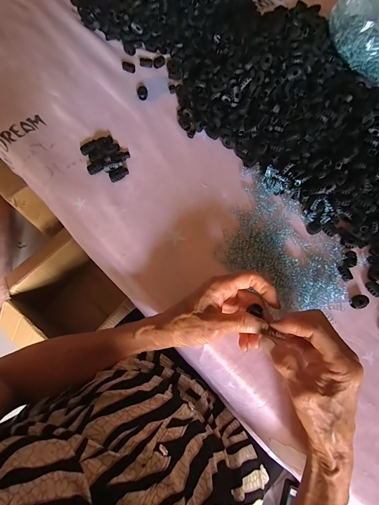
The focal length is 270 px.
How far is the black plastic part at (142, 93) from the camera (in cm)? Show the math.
Edge pixels: (142, 84), (142, 100)
Actual size ≈ 2.7 cm
Apparent size = 100 - 84 = 16 px
Depth = focal length * actual size / apparent size = 270 * 2.7 / 16 = 45.6 cm
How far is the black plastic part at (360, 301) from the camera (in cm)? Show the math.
Edge pixels: (349, 301), (369, 301)
Actual size ≈ 2.6 cm
Apparent size = 369 - 349 = 20 px
Depth = focal length * actual size / apparent size = 270 * 2.6 / 20 = 35.1 cm
